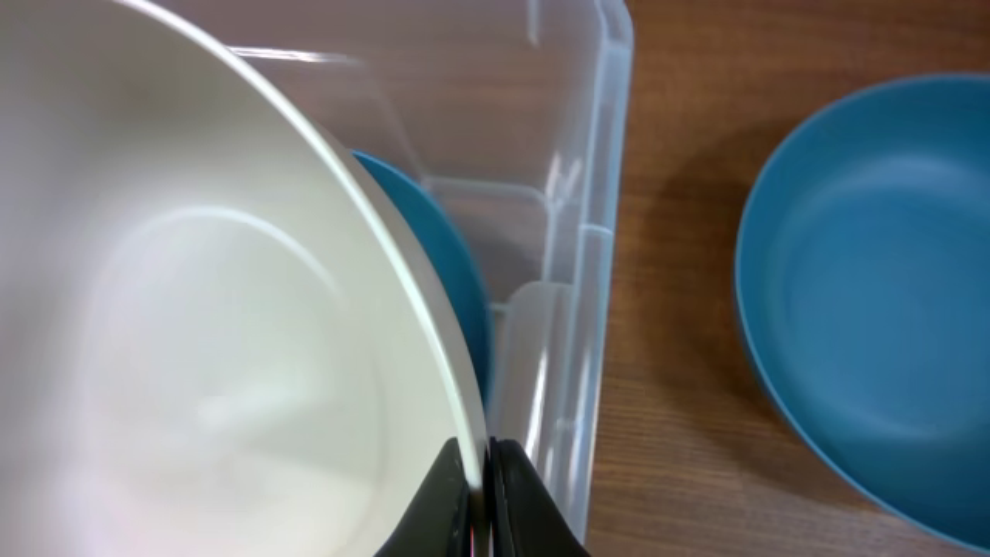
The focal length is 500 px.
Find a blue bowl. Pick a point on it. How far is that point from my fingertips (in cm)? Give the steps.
Where the fingertips would meet: at (489, 461), depth: about 9.5 cm
Blue bowl: at (863, 240), depth: about 25.8 cm
Ahead = object depth - fingertip depth = 25.8 - 9.5 = 16.3 cm
Right of the fingertips: about 19.4 cm
Down from the fingertips: about -5.4 cm
Straight-line distance = sqrt(ahead^2 + right^2 + down^2) = sqrt(16.3^2 + 19.4^2 + (-5.4)^2) = 25.9 cm
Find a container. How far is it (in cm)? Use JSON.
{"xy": [500, 141], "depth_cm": 24.5}
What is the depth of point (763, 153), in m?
0.28
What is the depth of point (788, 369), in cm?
24.4
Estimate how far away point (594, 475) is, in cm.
24.1
